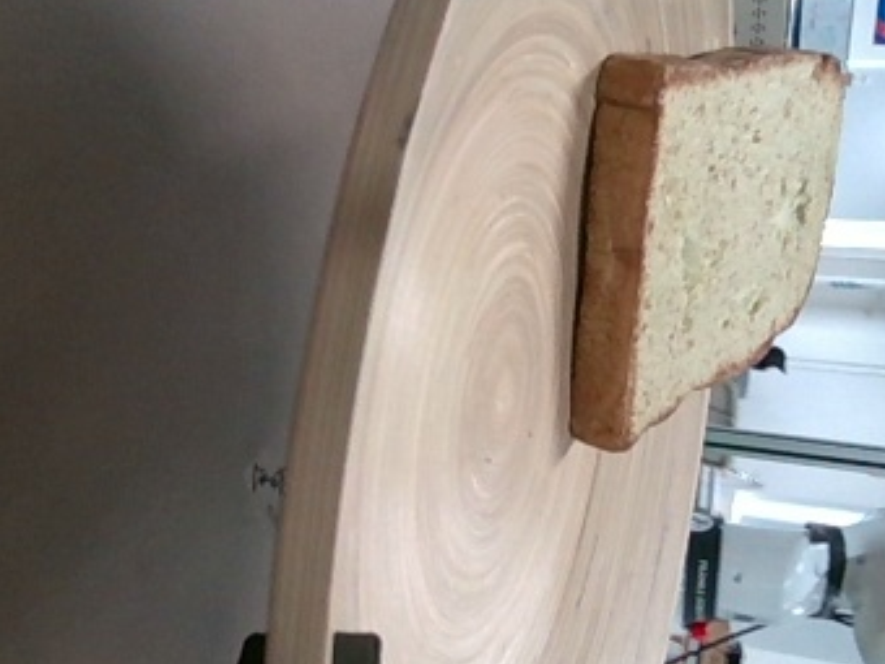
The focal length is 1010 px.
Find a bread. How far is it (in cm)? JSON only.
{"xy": [711, 162], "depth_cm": 27.0}
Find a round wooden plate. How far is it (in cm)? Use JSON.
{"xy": [508, 553], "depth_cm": 25.7}
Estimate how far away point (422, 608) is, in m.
0.21
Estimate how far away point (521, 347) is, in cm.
24.3
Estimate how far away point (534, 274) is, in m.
0.24
